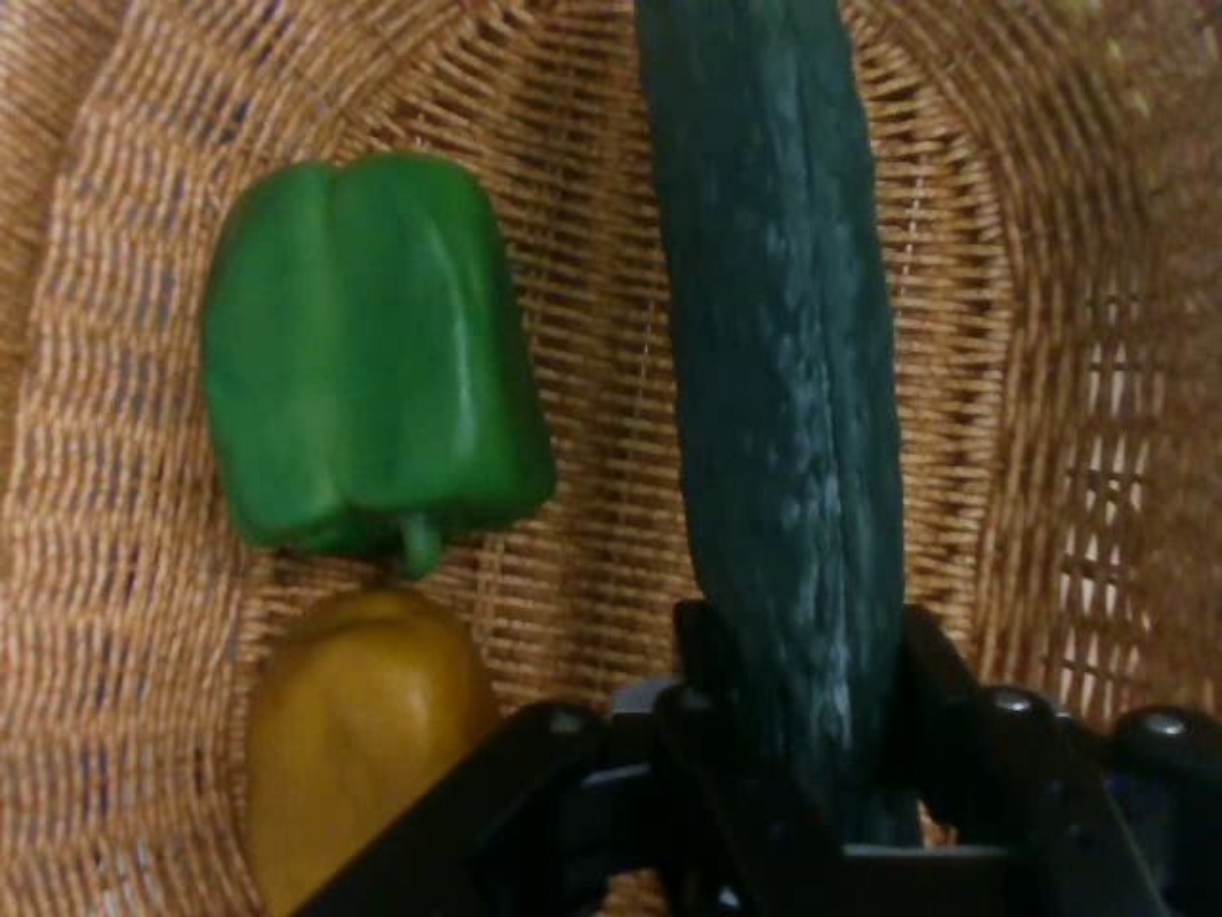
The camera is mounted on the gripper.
nearest pick (the green bell pepper @ (367, 365), the cucumber @ (774, 365)): The cucumber.
width across the green bell pepper @ (367, 365): 0.066 m.
the yellow rounded vegetable @ (365, 734) camera range: 0.232 m.
